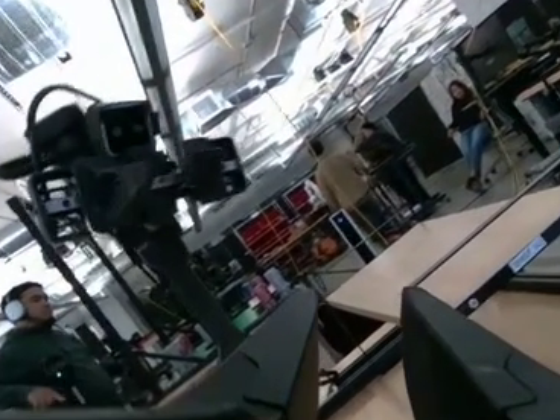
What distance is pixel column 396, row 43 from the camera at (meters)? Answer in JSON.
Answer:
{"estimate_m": 4.450}
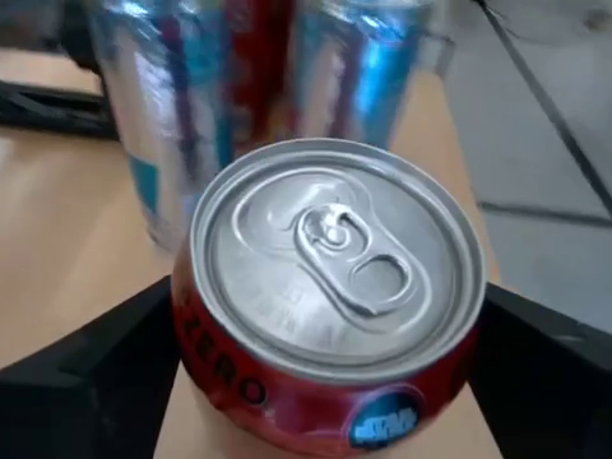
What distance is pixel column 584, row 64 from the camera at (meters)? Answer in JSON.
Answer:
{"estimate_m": 3.085}
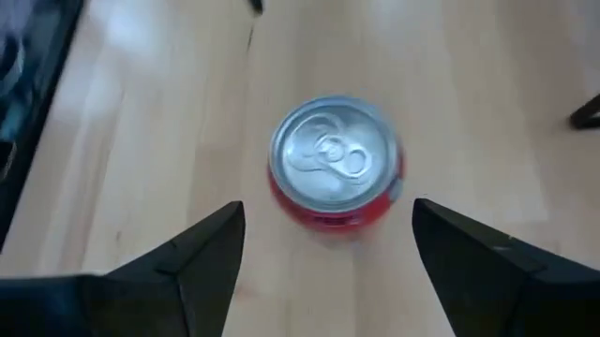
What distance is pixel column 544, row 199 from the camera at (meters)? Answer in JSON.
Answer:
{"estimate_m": 0.214}
